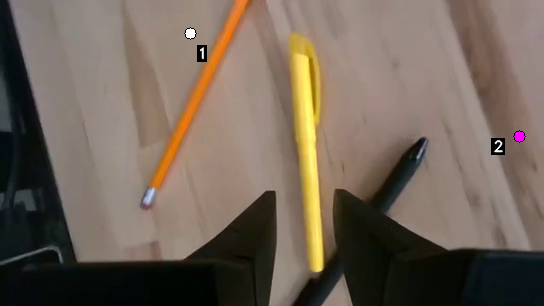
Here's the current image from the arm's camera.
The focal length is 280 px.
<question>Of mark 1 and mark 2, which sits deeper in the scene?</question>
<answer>Mark 1.</answer>
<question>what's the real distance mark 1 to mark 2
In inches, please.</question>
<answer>7.9 inches.</answer>
